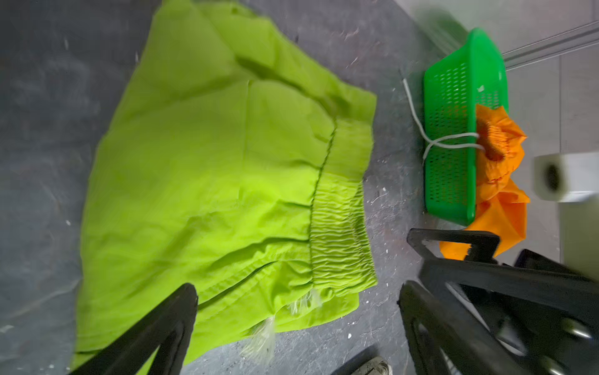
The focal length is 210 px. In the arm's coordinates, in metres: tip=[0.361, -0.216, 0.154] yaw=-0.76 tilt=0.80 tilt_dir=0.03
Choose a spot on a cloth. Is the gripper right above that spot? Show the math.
Cloth: at (225, 202)
Where the gripper would land: (227, 252)
Error right in the image ≈ -0.003 m
Error up in the image ≈ 0.038 m
Image right, in the arm's axes = (cos(yaw), sin(yaw)) = (cos(-0.76), sin(-0.76)) = (0.725, -0.689)
Image up, in the arm's axes = (-sin(yaw), cos(yaw)) = (0.689, 0.725)
Move = error right × image right + error up × image up = -0.003 × (0.725, -0.689) + 0.038 × (0.689, 0.725) = (0.024, 0.030) m
New position = tip + move = (0.361, -0.216) + (0.024, 0.030) = (0.385, -0.186) m
Distance to move = √(0.024² + 0.030²) = 0.038 m
Lined up (within 0.02 m)? 0.038 ≥ 0.02, so no
